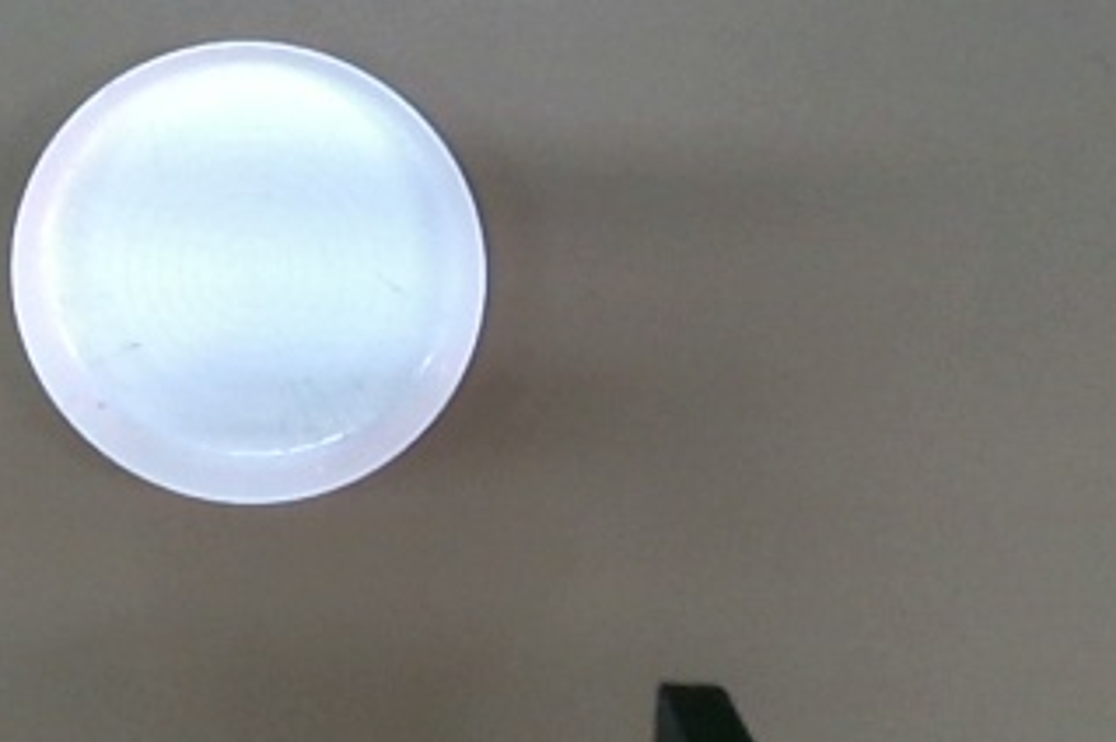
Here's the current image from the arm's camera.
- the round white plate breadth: 18.5 centimetres
